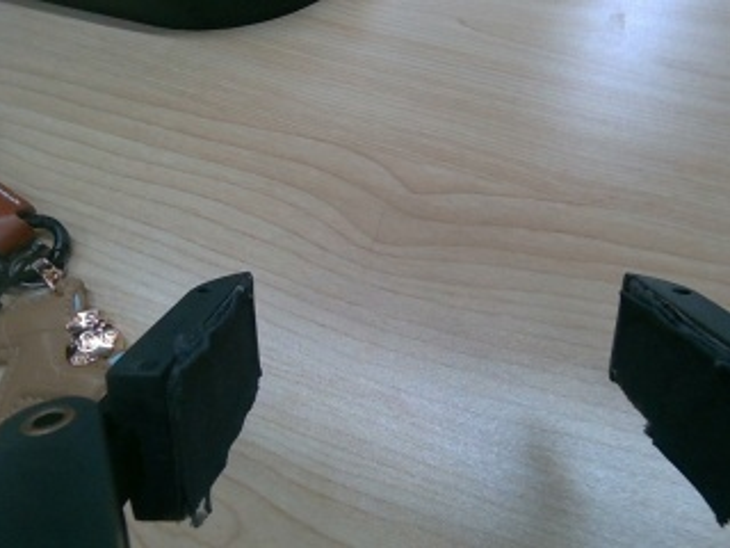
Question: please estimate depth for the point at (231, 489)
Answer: roughly 0.130m

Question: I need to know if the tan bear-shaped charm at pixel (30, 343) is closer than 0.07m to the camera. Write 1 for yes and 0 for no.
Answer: 0

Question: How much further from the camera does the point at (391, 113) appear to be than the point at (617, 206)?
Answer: roughly 0.036m

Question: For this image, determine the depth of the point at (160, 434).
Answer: roughly 0.066m

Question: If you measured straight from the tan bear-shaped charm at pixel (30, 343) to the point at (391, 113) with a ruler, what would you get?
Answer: roughly 0.150m

